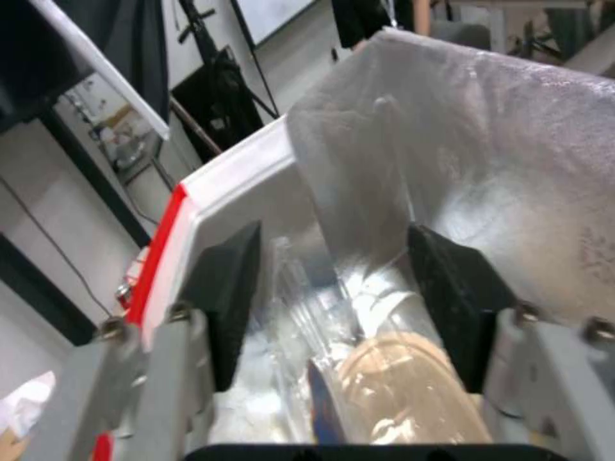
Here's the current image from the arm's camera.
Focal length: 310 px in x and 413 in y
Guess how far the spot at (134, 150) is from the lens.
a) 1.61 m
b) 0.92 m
a) 1.61 m
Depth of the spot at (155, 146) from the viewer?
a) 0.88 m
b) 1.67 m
b) 1.67 m
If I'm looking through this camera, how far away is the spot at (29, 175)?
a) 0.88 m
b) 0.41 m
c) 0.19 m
a) 0.88 m
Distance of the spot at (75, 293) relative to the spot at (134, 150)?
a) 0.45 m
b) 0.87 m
b) 0.87 m
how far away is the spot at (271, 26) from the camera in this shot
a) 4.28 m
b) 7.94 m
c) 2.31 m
c) 2.31 m
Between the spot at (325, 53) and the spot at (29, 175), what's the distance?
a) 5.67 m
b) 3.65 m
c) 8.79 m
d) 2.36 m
d) 2.36 m
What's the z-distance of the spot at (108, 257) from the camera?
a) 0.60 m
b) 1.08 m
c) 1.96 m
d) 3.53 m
b) 1.08 m
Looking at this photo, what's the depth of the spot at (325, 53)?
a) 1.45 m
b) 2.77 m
b) 2.77 m
